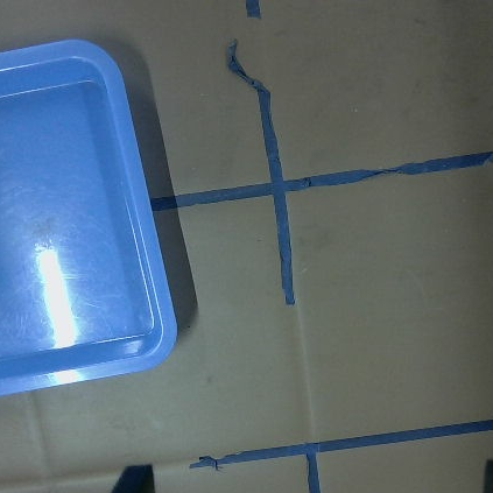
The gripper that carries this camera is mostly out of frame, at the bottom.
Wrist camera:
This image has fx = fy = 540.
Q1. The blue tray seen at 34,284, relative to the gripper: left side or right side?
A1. Left, I think.

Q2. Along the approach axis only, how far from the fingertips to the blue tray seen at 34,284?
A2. 31 cm or so.

